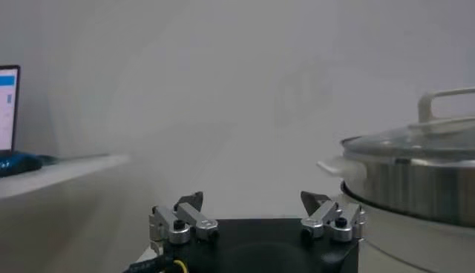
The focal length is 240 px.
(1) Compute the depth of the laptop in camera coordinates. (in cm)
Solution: about 61.8 cm
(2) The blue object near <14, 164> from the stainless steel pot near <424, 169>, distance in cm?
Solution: about 53.2 cm
